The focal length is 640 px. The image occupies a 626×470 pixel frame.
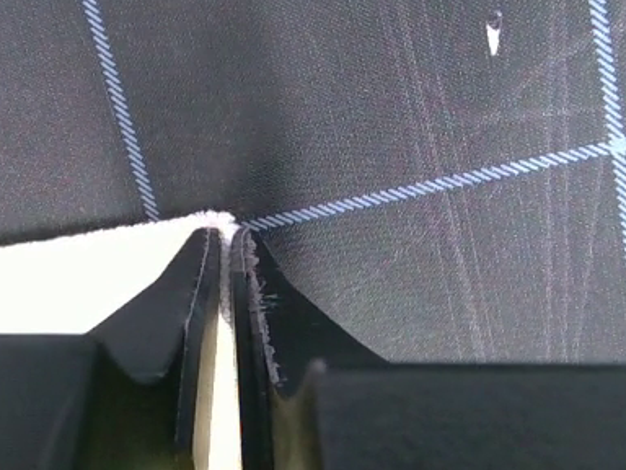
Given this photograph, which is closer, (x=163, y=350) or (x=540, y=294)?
(x=163, y=350)

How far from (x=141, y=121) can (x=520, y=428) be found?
0.12m

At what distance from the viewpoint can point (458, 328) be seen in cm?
15.9

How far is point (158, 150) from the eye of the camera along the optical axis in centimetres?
14.6

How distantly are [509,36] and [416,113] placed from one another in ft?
0.08

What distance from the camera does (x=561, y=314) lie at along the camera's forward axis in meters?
0.16

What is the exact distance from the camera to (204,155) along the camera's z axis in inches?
5.75

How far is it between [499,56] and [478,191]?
0.03 meters

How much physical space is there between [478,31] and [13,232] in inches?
4.69

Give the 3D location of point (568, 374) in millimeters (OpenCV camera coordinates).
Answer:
(13, 7, 37)

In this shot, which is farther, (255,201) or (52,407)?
(255,201)

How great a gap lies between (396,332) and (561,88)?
66 millimetres

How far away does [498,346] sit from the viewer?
0.16 metres

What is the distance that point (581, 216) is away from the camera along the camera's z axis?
0.15 metres

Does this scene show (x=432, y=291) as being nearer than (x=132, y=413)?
No

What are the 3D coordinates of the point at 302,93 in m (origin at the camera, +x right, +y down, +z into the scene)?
(-0.002, -0.031, 0.141)

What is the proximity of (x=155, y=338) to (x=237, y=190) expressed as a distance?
0.232ft

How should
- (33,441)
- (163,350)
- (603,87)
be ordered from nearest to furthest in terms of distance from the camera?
(33,441) < (163,350) < (603,87)

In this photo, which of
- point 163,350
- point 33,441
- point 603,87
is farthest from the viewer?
point 603,87

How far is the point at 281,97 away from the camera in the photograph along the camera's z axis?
0.14 m

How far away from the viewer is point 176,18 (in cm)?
13.6

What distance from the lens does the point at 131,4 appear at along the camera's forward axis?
5.30 inches

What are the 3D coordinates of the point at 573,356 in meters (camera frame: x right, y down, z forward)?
(0.060, 0.028, 0.161)
